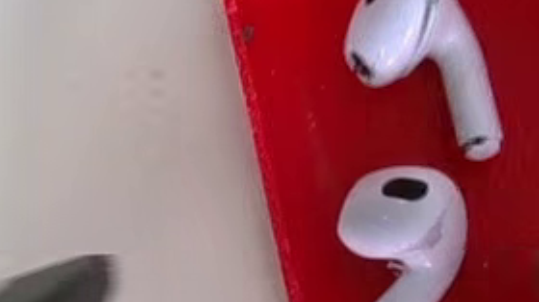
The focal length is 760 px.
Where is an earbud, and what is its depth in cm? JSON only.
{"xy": [409, 18], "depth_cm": 13.4}
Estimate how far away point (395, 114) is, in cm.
14.8
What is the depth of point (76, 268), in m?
0.094
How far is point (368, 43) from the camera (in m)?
0.137
